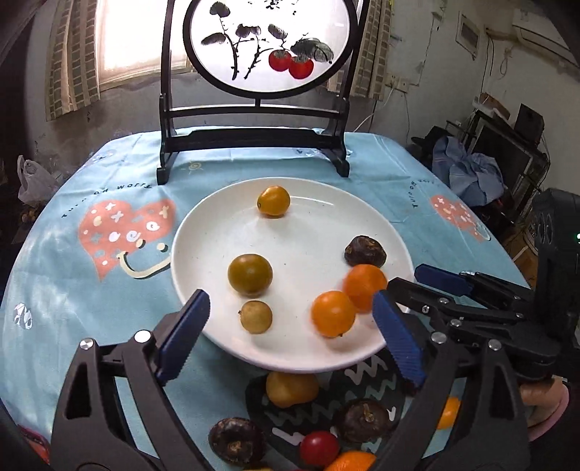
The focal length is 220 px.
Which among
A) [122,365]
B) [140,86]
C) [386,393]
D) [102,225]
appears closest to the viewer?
[122,365]

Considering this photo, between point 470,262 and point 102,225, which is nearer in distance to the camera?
point 102,225

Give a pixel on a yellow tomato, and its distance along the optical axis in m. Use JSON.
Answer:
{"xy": [274, 201], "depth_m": 0.273}

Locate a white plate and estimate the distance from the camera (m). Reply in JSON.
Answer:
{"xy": [203, 232], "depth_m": 0.238}

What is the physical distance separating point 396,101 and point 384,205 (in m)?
1.020

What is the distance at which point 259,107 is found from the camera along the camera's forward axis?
36.0 centimetres

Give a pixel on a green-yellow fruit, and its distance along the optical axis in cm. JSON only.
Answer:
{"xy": [250, 274], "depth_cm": 18.3}

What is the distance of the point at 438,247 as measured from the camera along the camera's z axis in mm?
284

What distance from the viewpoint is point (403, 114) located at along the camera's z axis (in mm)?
1046

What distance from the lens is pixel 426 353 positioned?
0.204ft

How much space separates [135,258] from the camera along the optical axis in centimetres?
20.7

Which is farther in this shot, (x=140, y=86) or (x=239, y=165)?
(x=140, y=86)

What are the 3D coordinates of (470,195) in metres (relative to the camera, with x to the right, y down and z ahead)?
(0.822, -0.157, 0.763)

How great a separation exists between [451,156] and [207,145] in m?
1.136

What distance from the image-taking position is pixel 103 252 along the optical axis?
0.650 ft

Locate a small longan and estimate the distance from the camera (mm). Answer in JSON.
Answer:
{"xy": [256, 316], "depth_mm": 163}

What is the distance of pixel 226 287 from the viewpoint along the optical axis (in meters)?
0.205

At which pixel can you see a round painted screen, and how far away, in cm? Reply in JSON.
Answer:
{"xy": [270, 47], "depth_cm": 28.5}

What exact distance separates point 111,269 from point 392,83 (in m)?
1.334

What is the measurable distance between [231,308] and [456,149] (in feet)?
4.139

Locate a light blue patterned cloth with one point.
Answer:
(91,217)

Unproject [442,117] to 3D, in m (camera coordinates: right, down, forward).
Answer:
(0.981, -0.723, 1.057)

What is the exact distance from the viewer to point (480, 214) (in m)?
0.727
